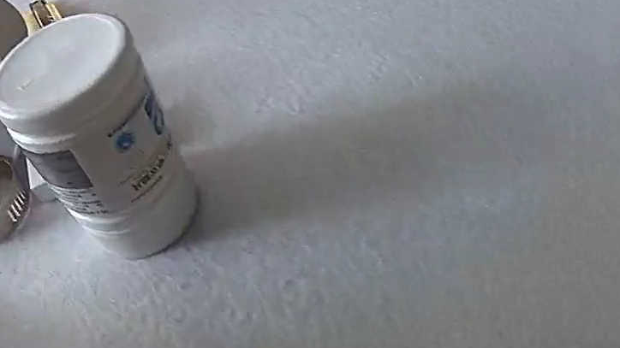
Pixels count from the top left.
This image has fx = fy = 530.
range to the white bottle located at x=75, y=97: 11 cm.
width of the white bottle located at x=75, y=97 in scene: 4 cm.
